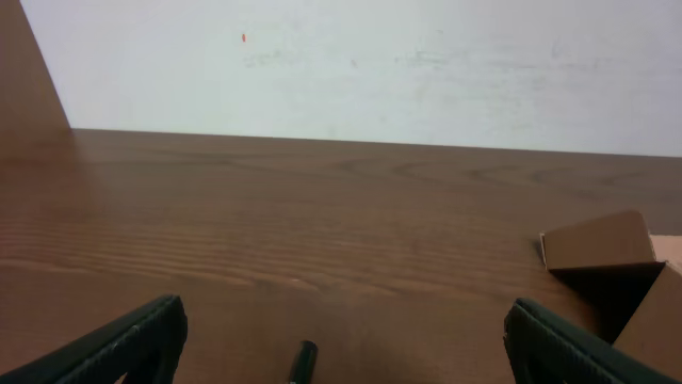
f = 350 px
[request] Tell me the distance from the camera to the surface at [321, 29]. Tell me briefly.
[reply] 0.508 m.
[request] Is the surface at [290, 258] or the surface at [385, 83] the nearer one? Answer in a sentence.
[reply] The surface at [290, 258] is closest.
[request] Which one is closer to the lens, the surface at [188, 320] or the surface at [343, 74], in this image? Answer in a sentence.
[reply] It's the surface at [188, 320].
[request] depth from camera for the surface at [55, 30]
Answer in a sentence.
[reply] Its depth is about 0.540 m.
[request] Depth of the surface at [320, 56] from the viewer? Answer in a sentence.
[reply] I'd estimate 0.528 m.
